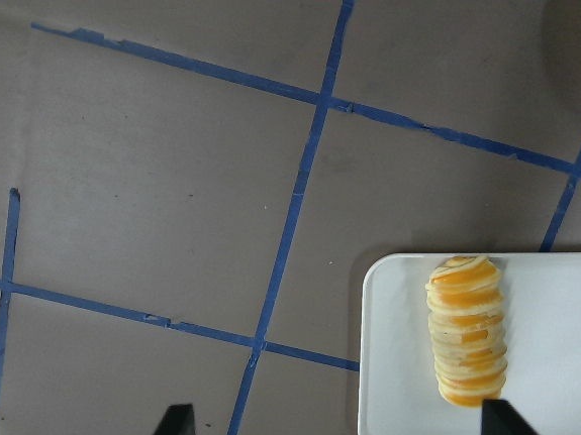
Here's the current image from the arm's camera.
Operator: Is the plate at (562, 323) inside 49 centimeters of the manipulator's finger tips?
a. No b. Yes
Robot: b
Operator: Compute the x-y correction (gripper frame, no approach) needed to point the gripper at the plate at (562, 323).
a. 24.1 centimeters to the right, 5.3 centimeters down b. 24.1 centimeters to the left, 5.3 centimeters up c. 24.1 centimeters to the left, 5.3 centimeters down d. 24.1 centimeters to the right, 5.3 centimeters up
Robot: a
